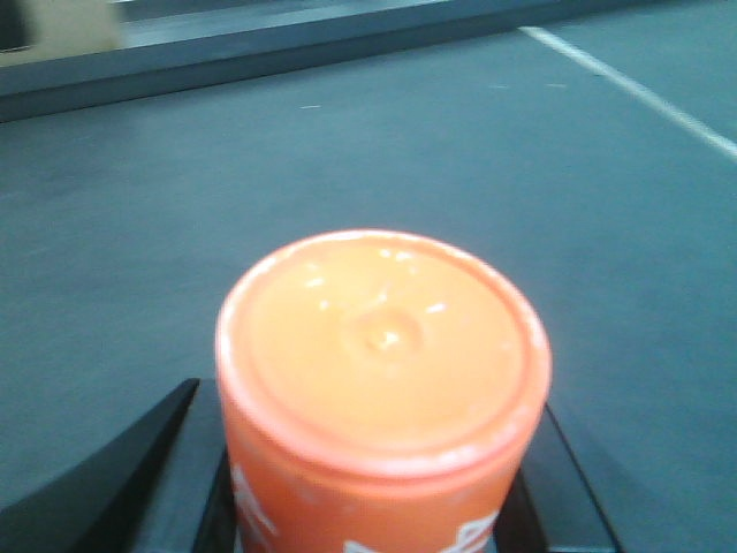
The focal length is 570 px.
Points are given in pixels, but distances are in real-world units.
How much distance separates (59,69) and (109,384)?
511 millimetres

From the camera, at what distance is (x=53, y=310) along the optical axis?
55.5cm

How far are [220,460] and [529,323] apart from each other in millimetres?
55

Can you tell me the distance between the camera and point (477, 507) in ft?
0.26

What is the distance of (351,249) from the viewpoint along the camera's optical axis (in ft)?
0.34

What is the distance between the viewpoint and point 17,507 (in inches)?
2.92

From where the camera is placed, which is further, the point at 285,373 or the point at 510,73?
the point at 510,73

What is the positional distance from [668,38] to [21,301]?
1.13 metres

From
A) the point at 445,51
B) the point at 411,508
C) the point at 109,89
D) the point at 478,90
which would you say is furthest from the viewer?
the point at 445,51

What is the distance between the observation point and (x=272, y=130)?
801 mm

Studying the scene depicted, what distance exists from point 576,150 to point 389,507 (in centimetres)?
78.7

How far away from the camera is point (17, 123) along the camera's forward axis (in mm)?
818

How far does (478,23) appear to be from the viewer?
41.20 inches

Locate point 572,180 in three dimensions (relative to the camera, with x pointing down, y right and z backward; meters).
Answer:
(-0.093, 0.278, -0.732)

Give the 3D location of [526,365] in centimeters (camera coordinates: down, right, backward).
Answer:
(1.7, 2.5, -8.5)

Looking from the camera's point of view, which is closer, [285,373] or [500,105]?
[285,373]

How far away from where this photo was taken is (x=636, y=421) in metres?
0.48

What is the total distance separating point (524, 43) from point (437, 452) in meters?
1.08

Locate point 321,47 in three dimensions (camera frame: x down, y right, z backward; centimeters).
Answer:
(-32.8, -5.6, -91.2)

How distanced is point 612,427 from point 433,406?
0.46 m

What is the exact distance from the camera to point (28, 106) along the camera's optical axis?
82.2 cm

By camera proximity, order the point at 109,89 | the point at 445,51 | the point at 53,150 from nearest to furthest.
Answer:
the point at 53,150
the point at 109,89
the point at 445,51

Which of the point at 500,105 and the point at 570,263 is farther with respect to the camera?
the point at 500,105
